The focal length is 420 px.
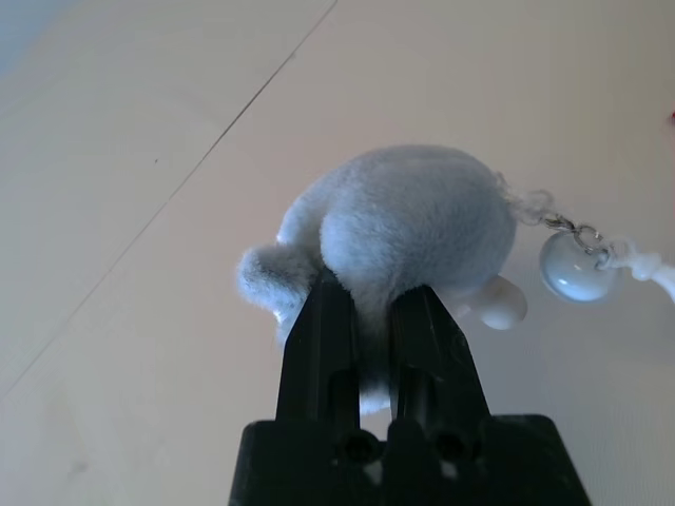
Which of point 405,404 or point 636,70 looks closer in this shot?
point 405,404

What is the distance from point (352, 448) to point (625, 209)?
0.549ft

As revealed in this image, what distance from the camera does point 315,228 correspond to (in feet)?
0.390

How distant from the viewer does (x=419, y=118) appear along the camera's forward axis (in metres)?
0.243

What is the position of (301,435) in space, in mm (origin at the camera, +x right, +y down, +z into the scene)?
(-6, 27, 63)

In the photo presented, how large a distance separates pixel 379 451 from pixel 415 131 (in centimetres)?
20.9

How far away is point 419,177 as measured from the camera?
10.8 cm

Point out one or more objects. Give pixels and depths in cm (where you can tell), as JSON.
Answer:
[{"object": "little silver bead", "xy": [571, 267]}, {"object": "fluffy grey-white pouch", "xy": [406, 226], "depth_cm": 10.1}]

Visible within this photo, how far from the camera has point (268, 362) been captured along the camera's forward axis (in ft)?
0.712

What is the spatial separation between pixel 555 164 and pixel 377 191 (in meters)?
0.130

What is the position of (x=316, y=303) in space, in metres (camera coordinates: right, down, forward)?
(-0.005, 0.012, 0.101)

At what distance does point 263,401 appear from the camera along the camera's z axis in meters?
0.209

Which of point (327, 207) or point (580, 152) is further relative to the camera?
point (580, 152)

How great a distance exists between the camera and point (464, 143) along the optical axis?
222mm

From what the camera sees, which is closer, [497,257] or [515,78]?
[497,257]

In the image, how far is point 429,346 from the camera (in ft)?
0.283

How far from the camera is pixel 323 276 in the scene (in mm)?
110

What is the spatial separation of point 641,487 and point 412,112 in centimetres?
20.4
